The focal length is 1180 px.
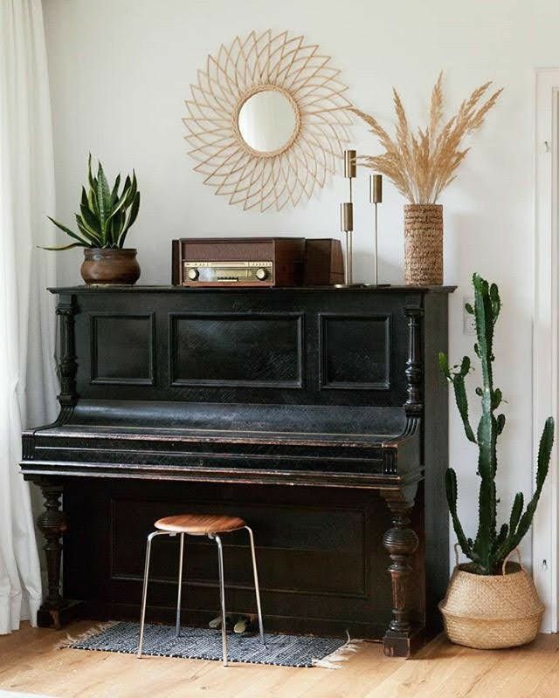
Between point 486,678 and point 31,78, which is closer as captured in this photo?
point 486,678

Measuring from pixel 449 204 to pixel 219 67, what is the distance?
118 cm

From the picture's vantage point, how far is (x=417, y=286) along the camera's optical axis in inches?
175

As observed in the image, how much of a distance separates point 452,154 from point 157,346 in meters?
1.43

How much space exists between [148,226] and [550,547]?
2196mm

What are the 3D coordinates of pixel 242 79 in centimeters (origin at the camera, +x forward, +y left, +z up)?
(508, 16, 116)

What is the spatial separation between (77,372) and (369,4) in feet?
6.44

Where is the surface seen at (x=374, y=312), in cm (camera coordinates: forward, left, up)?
(457, -37, 14)

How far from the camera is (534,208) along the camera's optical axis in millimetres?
4703

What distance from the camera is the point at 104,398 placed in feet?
16.4

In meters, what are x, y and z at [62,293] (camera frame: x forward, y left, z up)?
(5.00, 0.92, 0.23)

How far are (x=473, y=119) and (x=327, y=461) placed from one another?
1503mm

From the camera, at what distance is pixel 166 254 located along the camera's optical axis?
5203mm

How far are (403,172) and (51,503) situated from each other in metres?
1.96

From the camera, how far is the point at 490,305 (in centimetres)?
449

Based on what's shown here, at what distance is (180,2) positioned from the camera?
5.16 m

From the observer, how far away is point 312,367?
15.3 ft

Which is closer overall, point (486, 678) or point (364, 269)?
point (486, 678)

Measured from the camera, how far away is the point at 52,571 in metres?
4.87

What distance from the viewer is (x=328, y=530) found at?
4.69 meters
